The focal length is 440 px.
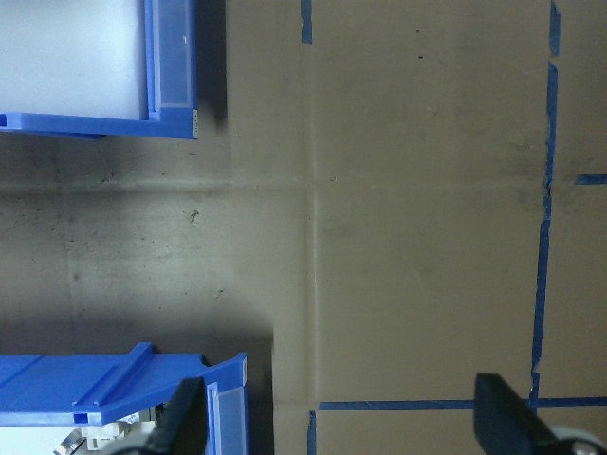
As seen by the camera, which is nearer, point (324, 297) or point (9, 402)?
point (9, 402)

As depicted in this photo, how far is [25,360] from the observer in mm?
450

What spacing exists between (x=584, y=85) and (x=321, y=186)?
27.3cm

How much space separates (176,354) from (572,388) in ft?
1.386

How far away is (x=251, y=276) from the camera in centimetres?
45.1

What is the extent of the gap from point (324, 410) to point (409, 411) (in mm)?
91

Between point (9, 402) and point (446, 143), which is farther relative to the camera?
point (446, 143)

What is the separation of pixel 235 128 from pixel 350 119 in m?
0.113

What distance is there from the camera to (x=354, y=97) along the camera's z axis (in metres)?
0.426

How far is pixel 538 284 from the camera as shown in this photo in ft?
1.478

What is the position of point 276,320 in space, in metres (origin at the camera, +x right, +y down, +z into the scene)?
(-0.032, 0.098, 0.458)

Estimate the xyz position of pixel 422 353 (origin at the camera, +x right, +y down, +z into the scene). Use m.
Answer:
(0.121, 0.133, 0.461)

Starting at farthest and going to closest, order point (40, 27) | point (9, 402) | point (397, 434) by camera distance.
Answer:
1. point (397, 434)
2. point (40, 27)
3. point (9, 402)

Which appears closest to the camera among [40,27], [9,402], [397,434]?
[9,402]

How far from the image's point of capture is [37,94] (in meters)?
0.413

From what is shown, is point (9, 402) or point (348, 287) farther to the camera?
point (348, 287)

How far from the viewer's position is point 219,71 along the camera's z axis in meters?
0.423

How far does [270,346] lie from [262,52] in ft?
0.972

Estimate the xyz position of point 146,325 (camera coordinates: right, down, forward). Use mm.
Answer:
(-168, 104, 459)

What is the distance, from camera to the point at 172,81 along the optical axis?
1.229 ft

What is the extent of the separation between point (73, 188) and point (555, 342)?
0.521 m

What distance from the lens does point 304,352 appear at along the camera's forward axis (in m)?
0.462

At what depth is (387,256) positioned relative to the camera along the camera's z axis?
447 mm
